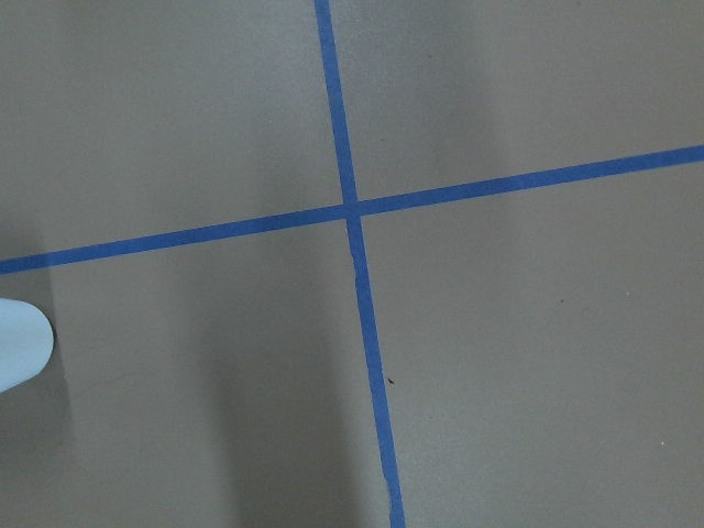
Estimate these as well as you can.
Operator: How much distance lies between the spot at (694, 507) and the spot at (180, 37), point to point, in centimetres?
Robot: 46.8 cm.
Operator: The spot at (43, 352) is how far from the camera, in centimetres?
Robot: 34.7 cm.
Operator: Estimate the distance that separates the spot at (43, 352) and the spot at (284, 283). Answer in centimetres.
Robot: 17.1 cm.
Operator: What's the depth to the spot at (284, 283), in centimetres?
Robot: 34.9 cm.
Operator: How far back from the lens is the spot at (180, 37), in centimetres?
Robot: 35.8 cm.
